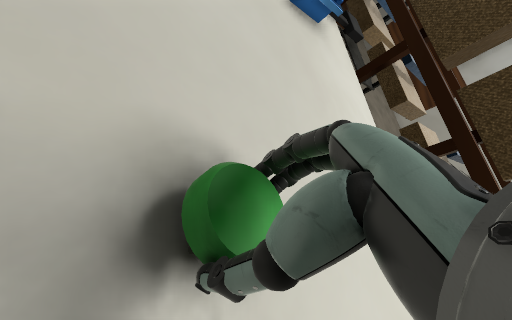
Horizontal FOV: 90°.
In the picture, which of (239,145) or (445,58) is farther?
(445,58)

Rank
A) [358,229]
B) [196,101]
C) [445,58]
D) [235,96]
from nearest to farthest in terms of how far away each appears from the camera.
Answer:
1. [358,229]
2. [196,101]
3. [235,96]
4. [445,58]

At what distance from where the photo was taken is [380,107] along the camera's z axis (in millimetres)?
3467

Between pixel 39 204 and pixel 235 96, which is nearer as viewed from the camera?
pixel 39 204

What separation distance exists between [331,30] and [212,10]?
0.34 m

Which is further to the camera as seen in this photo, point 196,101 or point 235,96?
point 235,96

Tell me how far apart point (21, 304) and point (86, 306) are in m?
0.02

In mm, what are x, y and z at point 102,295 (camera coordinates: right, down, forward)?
(-72, 63, 120)

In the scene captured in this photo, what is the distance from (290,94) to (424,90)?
2.29 meters

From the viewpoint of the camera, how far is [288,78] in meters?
0.32

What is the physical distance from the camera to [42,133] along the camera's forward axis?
128 mm

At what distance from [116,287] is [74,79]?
0.12 metres

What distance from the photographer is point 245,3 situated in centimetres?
32.0

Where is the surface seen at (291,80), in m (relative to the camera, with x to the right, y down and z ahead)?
(0.045, -0.101, 0.327)

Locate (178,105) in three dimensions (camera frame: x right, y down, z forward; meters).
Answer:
(-0.058, -0.041, 0.191)

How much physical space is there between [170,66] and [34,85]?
8.9cm

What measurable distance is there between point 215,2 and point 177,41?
0.10 meters

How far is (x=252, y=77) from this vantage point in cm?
27.0

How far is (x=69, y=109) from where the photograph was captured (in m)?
0.14

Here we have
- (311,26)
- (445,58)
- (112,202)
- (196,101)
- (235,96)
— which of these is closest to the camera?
(112,202)

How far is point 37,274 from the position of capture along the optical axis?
108mm

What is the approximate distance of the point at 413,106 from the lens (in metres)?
1.37

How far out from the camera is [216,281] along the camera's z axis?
10.4 centimetres
